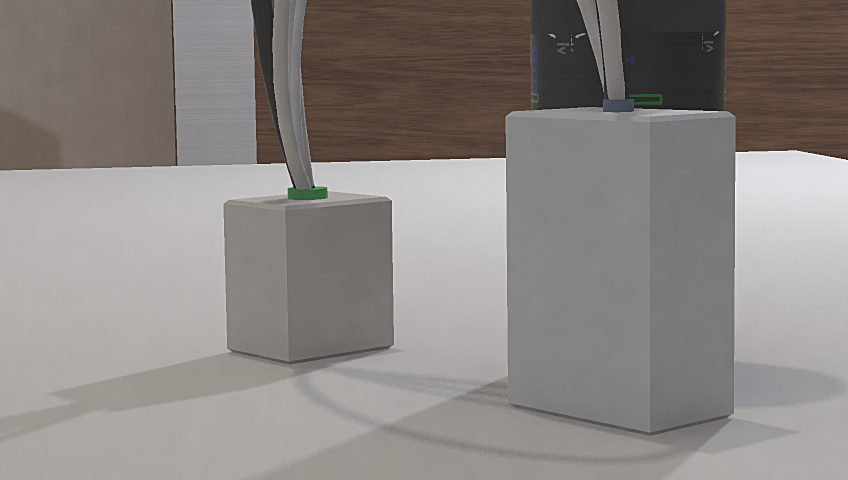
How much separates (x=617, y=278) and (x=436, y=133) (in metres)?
3.486

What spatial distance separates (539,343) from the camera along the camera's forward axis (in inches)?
29.66

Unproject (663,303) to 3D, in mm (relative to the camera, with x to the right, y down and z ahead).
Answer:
(93, 25, 710)

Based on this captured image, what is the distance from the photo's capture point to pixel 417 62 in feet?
13.748

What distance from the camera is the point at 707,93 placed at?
807 millimetres

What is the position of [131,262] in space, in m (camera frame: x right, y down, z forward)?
(-0.202, 0.016, 1.268)

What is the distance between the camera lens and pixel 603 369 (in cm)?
72.7

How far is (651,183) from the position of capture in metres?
0.700

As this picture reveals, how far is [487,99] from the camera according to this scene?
4.139 metres

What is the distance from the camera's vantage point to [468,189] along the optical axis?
179.5 cm

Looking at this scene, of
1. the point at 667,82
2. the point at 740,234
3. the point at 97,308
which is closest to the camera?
the point at 667,82

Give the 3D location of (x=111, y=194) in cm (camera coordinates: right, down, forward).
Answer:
(-30.5, -4.4, 179.5)

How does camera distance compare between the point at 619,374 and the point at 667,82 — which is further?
the point at 667,82

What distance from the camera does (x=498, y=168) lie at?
2.052 meters

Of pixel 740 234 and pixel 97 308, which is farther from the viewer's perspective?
pixel 740 234

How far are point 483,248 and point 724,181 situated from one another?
1.958ft

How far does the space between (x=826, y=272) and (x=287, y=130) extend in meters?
0.448

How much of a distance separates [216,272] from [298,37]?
1.204 feet

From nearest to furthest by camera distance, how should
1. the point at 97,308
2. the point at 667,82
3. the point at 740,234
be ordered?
the point at 667,82 < the point at 97,308 < the point at 740,234

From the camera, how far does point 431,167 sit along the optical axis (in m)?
2.079

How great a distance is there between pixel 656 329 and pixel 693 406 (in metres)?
0.040

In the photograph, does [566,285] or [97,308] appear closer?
[566,285]

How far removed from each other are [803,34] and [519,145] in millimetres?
3231
